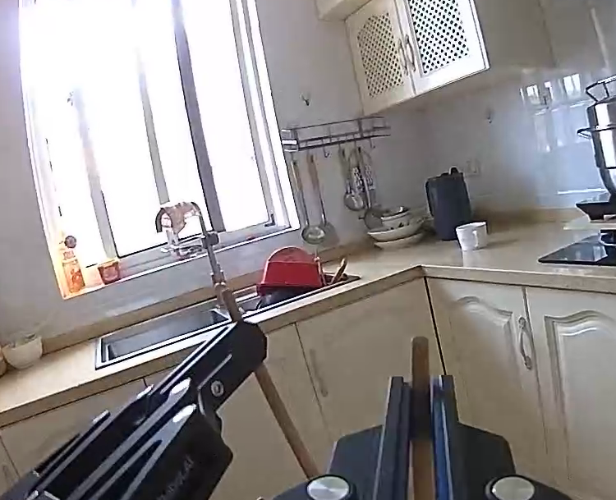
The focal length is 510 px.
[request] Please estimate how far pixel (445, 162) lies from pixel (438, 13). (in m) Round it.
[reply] 0.8 m
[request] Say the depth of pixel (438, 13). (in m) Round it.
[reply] 1.5 m
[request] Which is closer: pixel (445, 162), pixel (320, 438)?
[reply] Pixel (320, 438)
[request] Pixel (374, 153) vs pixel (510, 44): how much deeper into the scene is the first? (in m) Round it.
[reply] 0.7 m
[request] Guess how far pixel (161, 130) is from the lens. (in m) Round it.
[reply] 1.8 m
